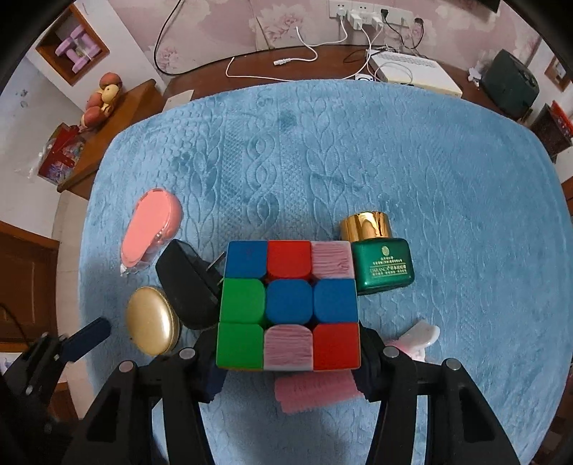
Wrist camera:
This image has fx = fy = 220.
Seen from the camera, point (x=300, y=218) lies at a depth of 14.7 cm.
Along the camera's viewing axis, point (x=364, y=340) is 8.5 cm out.
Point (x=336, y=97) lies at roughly 16.4 cm from the camera.
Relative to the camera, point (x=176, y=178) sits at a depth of 16.7 cm.
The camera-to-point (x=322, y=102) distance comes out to 16.4 cm.
